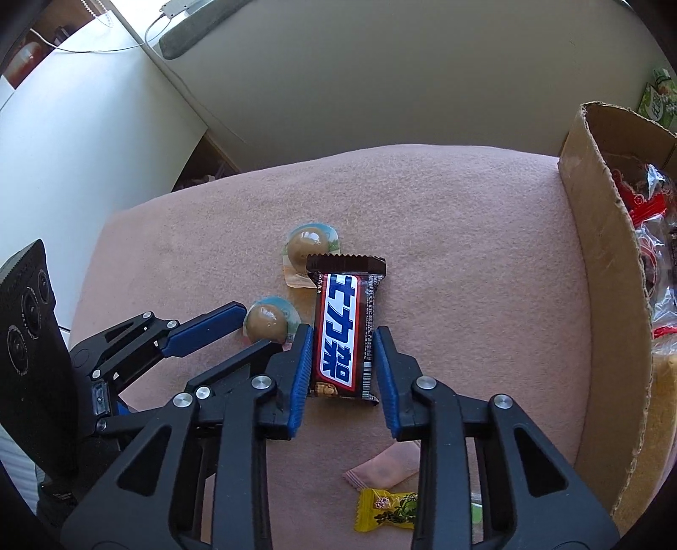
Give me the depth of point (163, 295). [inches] 7.8
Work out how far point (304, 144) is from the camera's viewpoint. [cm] 64.1
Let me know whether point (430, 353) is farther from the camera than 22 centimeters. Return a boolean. false
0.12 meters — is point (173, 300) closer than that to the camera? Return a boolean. false
